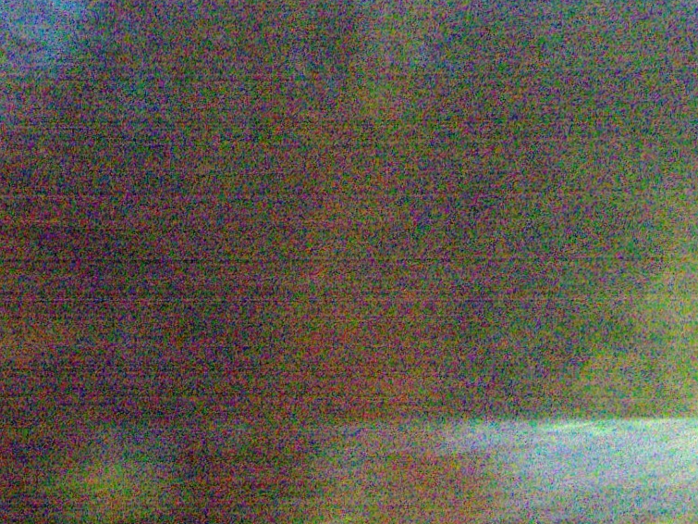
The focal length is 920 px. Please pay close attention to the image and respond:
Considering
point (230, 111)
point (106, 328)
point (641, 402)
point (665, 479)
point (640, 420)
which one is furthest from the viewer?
point (641, 402)

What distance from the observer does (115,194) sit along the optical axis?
19.9 feet

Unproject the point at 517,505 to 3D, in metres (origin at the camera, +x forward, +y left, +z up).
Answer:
(11.00, -1.90, -2.72)

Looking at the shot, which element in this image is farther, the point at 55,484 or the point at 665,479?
the point at 665,479

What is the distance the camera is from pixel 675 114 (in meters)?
27.6

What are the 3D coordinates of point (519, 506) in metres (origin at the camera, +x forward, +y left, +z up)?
(10.75, -1.88, -2.68)

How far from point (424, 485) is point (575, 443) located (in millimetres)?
5563

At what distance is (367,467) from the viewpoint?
6096mm

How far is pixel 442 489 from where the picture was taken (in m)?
12.1

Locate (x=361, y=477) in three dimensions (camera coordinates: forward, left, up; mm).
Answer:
(6907, -81, -1557)

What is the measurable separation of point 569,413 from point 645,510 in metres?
15.1

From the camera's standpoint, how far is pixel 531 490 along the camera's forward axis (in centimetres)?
1171

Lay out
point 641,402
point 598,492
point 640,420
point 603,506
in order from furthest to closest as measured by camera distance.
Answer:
point 641,402, point 640,420, point 598,492, point 603,506

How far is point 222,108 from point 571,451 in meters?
13.8

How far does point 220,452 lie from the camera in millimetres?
5043

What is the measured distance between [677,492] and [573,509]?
151 cm

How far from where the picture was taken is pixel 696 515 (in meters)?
9.19

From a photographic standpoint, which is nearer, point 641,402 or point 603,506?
point 603,506

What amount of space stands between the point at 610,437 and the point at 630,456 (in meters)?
2.59

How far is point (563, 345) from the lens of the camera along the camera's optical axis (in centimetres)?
3320

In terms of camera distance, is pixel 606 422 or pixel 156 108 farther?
pixel 606 422

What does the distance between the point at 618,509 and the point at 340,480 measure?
13.8 feet

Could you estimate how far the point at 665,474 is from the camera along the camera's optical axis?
1315 centimetres
